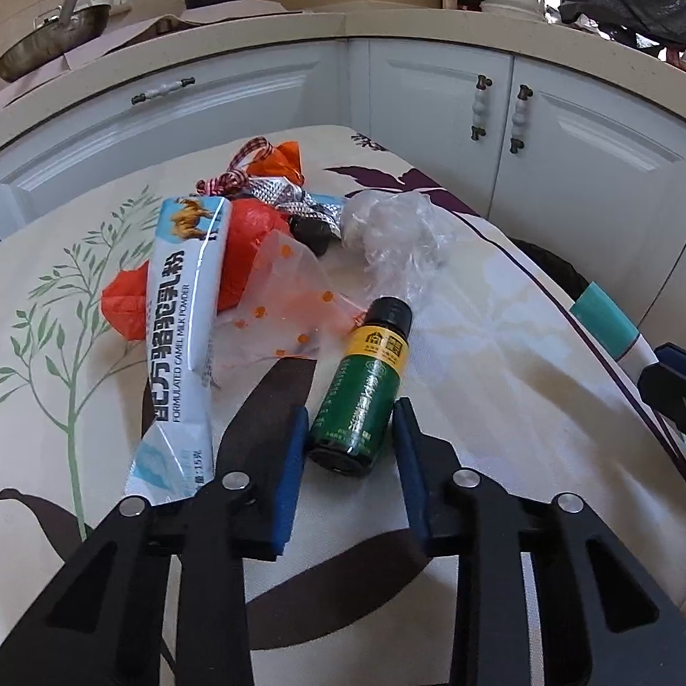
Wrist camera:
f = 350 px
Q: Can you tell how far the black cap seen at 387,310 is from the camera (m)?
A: 0.137 m.
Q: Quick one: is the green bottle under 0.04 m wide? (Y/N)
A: Y.
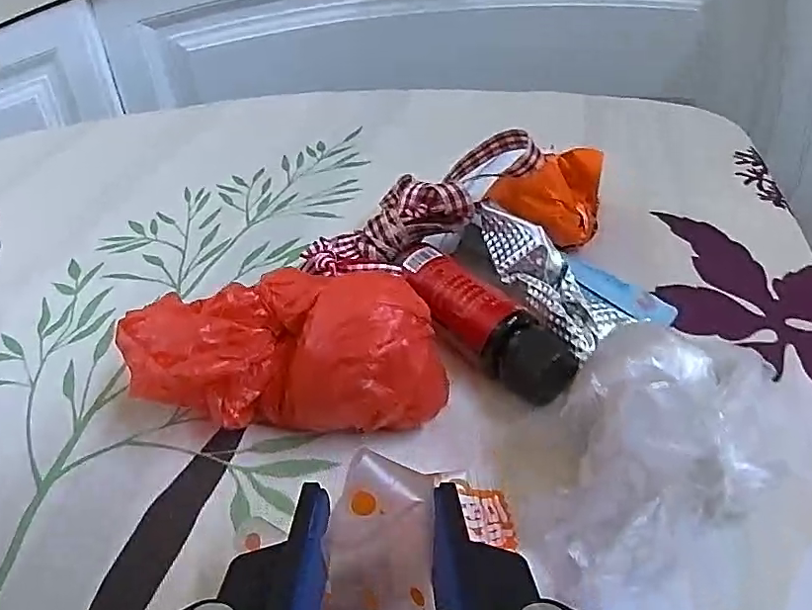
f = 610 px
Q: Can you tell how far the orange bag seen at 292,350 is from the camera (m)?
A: 0.169 m.
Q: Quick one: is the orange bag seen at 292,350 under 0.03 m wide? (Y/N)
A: N.
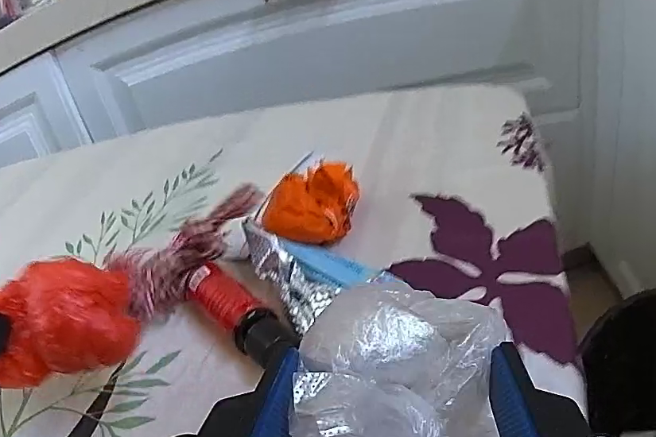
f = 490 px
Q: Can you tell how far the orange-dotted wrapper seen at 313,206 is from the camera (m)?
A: 0.240 m.
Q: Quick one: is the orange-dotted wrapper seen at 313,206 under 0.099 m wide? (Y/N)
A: Y.
